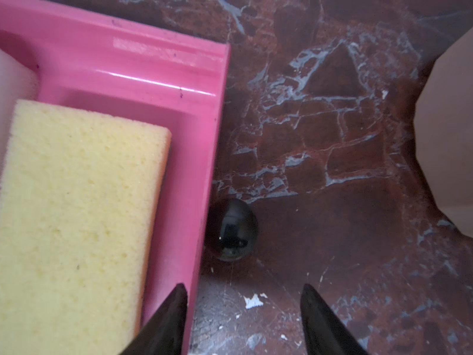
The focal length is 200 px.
Say the robot moves its gripper 10 millimeters forward in the direction it's pointing. Would the fingertips end up short of where they'd be level with the black knob at pixel [231, 228]? Answer yes or no.
Answer:
Yes.
For the black knob at pixel [231, 228] to end up at the white sponge at pixel [7, 88], does it shift right or left?
Answer:
Left.
Do your fingertips sit left of the yellow sponge at pixel [58, 300]? Answer yes or no.
Answer:
No.
The white sponge at pixel [7, 88] remains still. In the picture, must the black knob at pixel [231, 228] travel down or up to get to it?
Answer:
Up.
Which way, up or down in the image, would the black knob at pixel [231, 228] have to slide to end up at the yellow sponge at pixel [58, 300]?
Answer:
Down.
